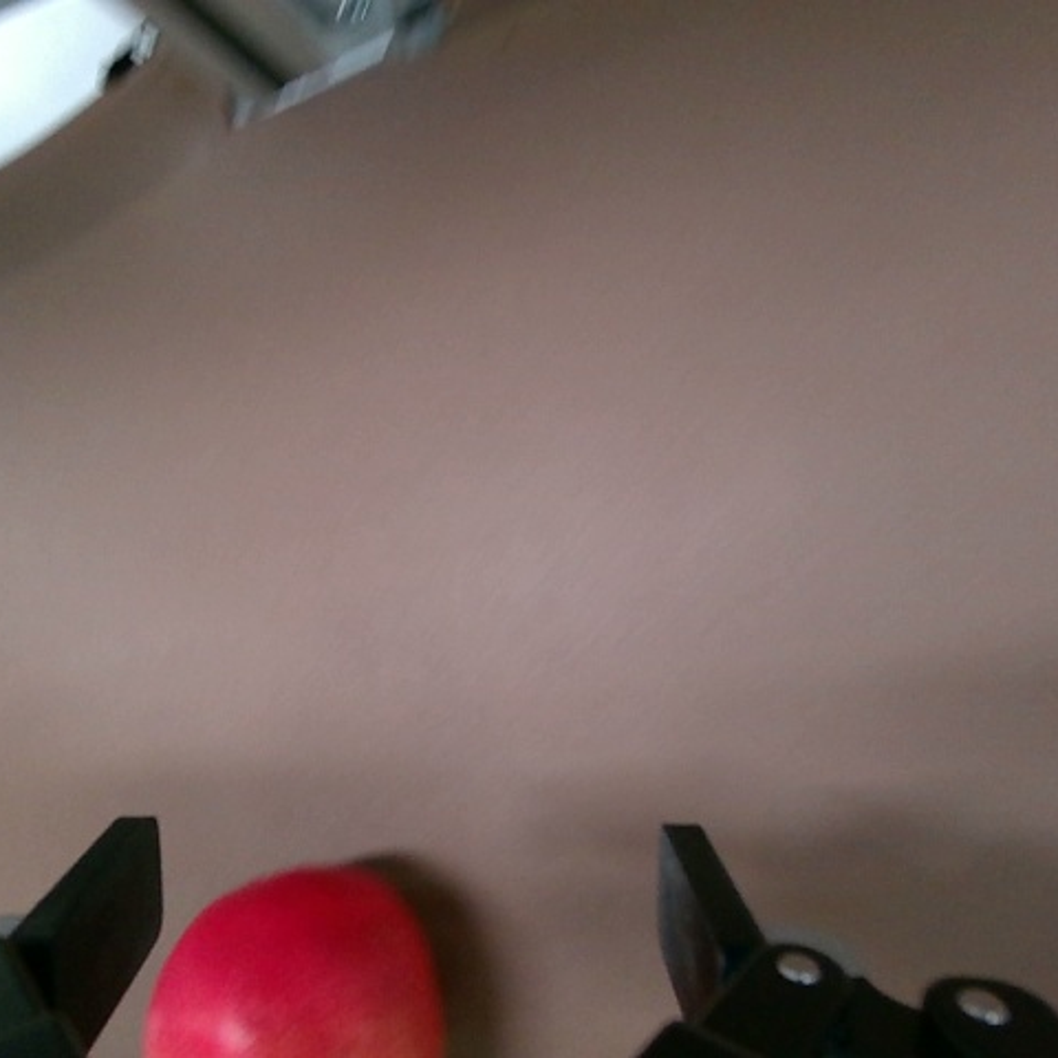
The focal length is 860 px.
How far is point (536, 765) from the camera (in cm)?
24.3
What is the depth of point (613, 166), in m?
0.248
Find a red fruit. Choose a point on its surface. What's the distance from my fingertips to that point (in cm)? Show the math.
Where the fingertips would meet: at (416, 843), depth ≈ 16.4 cm
Red fruit: at (307, 964), depth ≈ 20.4 cm
Forward = object depth − fingertip depth = 20.4 − 16.4 = 4.0 cm
Right of the fingertips ≈ -2.9 cm
Down from the fingertips ≈ 4.4 cm
Distance = √(forward² + right² + down²) = √(4.0² + (-2.9)² + 4.4²) = 6.6 cm
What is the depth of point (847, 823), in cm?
20.8
